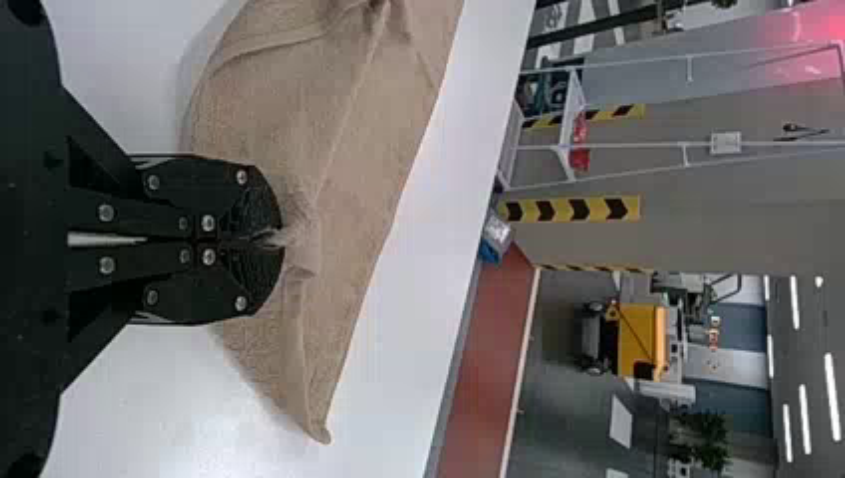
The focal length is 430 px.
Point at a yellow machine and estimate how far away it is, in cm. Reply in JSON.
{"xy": [622, 339], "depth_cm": 434.5}
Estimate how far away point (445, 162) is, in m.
0.565
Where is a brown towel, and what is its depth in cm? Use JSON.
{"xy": [311, 104], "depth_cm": 35.5}
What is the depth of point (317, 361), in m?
0.376
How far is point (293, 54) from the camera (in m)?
0.349
